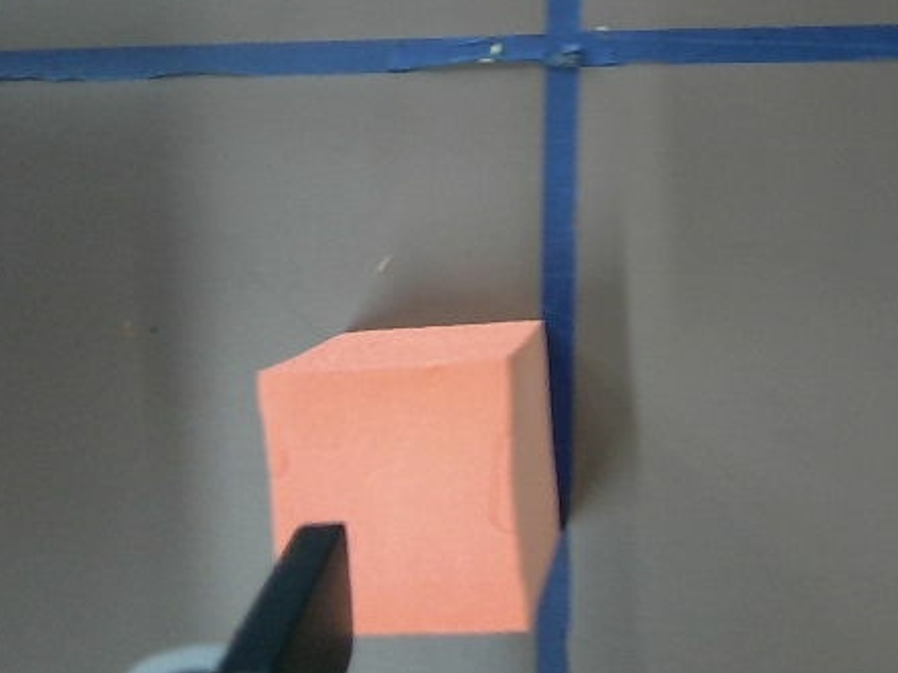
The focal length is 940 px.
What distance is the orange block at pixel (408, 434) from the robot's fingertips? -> 7.5 cm.
